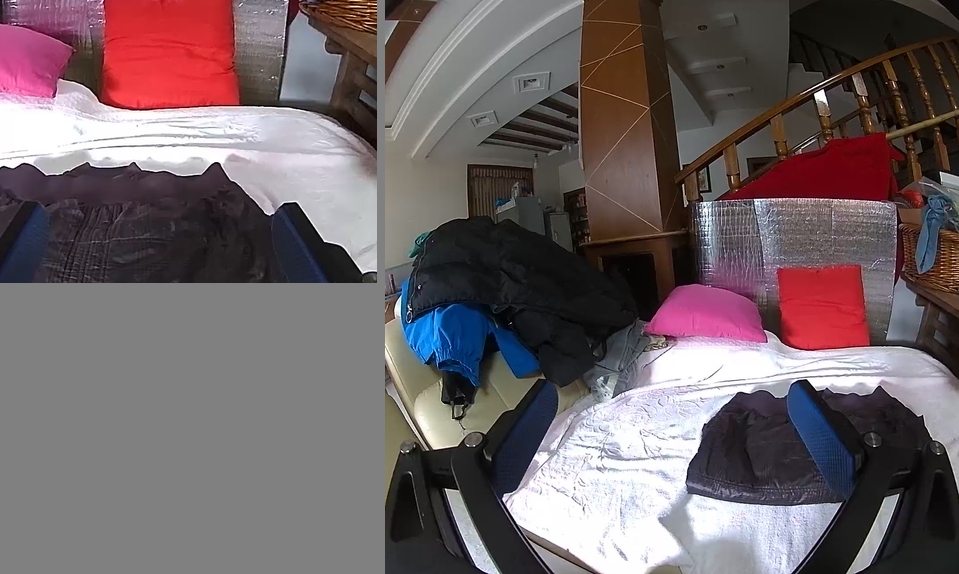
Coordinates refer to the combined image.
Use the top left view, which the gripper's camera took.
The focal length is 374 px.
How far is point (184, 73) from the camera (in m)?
1.079
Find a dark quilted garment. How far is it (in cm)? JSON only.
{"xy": [144, 260], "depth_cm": 43.9}
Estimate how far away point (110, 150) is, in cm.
80.2
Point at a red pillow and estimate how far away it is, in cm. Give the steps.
Pixel: (169, 51)
Opposite edges: (102, 53), (235, 48)
Size in pixels = √((235 - 102)² + (53 - 48)²) = 133 px
True size ≈ 40.8 cm
Depth = focal length · true size / size in pixels = 374 · 40.8 / 133 = 114.7 cm
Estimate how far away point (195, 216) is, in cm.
52.9
